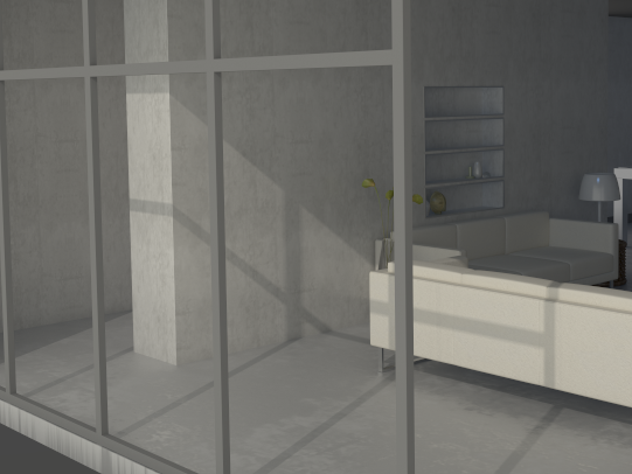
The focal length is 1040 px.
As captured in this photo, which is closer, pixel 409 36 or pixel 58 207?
pixel 409 36

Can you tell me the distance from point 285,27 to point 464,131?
7.07 feet

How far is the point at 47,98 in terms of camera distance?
24.4 ft

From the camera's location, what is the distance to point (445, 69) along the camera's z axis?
7.72 metres

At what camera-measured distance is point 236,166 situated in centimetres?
654

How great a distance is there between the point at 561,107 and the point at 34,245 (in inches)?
174

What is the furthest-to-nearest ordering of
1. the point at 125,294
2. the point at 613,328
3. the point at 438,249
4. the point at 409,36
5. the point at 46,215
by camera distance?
the point at 125,294 → the point at 46,215 → the point at 438,249 → the point at 613,328 → the point at 409,36

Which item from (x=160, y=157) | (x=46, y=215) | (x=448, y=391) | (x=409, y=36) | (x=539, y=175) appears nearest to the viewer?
(x=409, y=36)

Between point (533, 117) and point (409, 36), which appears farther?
point (533, 117)

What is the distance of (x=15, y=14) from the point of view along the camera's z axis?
284 inches

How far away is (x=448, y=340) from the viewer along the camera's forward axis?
565cm

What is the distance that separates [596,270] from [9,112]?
4414mm

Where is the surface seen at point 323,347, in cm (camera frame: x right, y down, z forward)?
(5, 71, 674)

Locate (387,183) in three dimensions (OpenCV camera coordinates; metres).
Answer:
(0.51, -0.38, 7.43)

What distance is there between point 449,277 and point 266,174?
1.59 metres

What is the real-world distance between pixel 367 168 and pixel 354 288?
2.79 ft

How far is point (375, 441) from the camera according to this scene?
4.91 m

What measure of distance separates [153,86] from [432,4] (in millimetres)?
2393

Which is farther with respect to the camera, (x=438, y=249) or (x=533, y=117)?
(x=533, y=117)

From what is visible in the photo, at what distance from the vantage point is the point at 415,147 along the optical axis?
758 centimetres

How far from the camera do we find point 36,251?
7.49 m

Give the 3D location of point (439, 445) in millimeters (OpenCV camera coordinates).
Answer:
(575, 962, 4837)

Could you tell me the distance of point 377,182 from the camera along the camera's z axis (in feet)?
24.2
